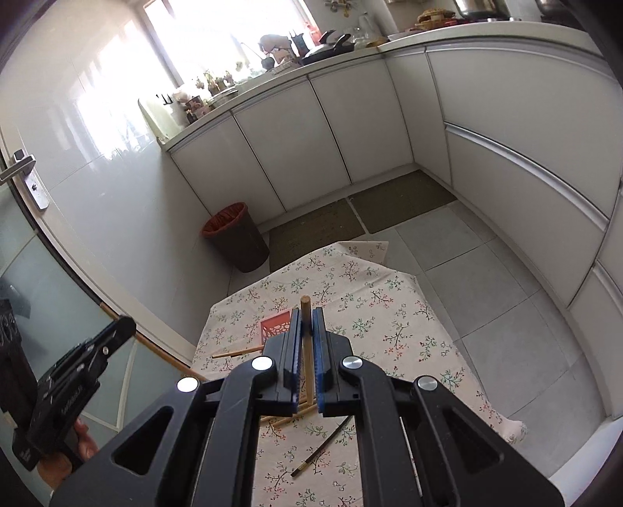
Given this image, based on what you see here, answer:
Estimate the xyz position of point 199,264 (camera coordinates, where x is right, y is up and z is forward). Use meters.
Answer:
(-0.505, -0.030, 1.050)

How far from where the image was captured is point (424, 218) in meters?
1.001

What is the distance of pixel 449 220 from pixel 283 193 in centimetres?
86.4

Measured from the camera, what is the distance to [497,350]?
498mm

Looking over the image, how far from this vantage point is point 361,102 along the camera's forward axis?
0.995 m

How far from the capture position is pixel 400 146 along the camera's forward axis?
1.163 m

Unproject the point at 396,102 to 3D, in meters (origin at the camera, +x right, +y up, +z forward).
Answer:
(0.465, 0.804, 0.996)

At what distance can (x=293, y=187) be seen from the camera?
50.14 inches

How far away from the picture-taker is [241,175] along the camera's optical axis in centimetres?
118.6

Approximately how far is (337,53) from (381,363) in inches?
52.28

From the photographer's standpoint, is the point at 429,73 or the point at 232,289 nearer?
the point at 429,73

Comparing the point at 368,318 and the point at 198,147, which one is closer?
the point at 368,318

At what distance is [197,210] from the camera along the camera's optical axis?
1.187m

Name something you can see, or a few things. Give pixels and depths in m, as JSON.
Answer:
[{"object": "pink lattice holder", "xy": [275, 326], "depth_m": 0.477}]

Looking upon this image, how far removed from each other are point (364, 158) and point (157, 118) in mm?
1168

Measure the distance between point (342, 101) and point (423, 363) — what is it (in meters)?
1.139

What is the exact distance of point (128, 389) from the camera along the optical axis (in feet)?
1.193

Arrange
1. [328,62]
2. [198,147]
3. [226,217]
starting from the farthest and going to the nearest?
[226,217] > [198,147] > [328,62]
